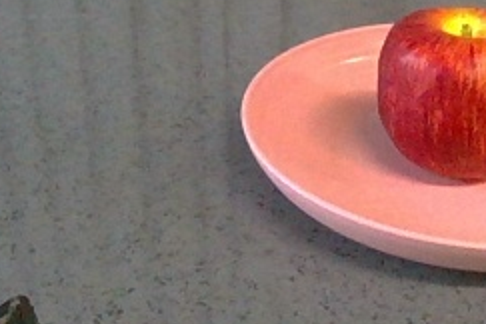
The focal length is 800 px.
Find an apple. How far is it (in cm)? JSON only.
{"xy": [461, 69], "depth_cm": 29.6}
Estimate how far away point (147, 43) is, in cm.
47.6
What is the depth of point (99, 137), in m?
0.376
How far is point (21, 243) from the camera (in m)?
0.304
